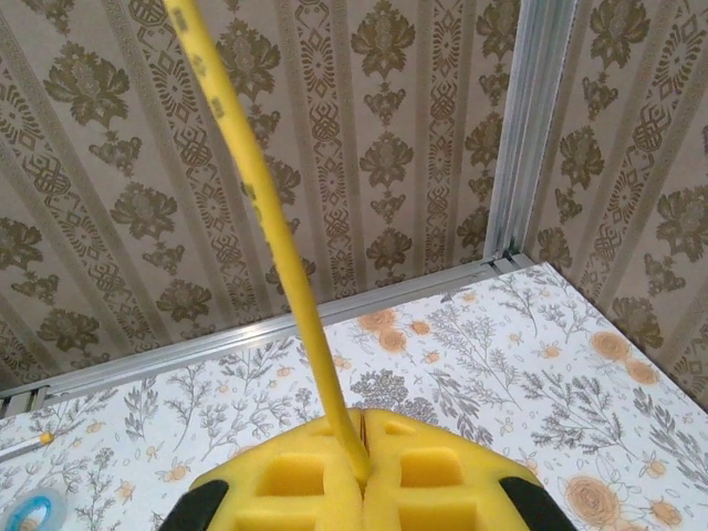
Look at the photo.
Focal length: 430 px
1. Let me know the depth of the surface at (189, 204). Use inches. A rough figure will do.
19in
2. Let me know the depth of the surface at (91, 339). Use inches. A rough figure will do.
22in
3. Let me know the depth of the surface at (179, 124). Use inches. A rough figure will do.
17in
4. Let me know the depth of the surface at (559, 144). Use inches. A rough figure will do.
20in
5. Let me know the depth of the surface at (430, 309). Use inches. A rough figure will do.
21in
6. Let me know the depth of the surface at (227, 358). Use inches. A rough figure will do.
20in
